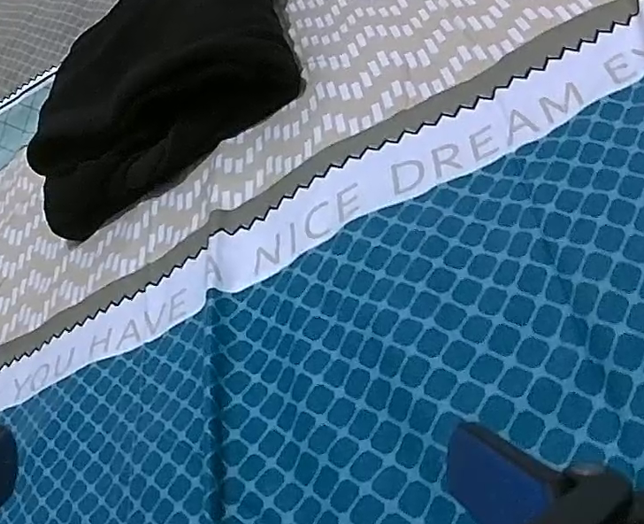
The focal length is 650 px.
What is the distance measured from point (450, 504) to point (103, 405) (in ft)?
0.499

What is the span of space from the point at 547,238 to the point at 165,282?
0.166 meters

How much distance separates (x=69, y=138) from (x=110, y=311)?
0.363ft

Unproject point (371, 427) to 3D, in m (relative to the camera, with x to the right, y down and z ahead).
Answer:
(0.015, 0.046, 0.179)

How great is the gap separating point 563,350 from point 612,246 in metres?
0.033

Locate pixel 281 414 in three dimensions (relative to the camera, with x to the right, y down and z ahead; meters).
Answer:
(-0.012, 0.048, 0.199)

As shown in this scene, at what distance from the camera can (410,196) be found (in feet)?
0.750

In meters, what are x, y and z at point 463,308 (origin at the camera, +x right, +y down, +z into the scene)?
(0.042, 0.013, 0.186)

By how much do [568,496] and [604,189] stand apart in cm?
12.7

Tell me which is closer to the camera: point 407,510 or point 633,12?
point 407,510

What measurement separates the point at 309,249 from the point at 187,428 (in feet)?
0.257

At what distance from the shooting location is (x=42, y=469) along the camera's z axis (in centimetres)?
23.7

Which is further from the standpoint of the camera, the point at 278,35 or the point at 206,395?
the point at 278,35

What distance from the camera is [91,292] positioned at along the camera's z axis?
1.017 ft

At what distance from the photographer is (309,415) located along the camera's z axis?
193 mm

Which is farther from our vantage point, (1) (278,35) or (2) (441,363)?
(1) (278,35)

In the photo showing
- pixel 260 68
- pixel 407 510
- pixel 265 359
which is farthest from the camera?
pixel 260 68

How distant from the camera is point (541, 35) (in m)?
0.246

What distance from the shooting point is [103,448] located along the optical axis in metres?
0.229

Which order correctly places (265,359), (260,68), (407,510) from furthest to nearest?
(260,68)
(265,359)
(407,510)

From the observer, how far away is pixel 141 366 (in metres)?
0.250

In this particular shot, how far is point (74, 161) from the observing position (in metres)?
0.343

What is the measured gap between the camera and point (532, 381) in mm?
162
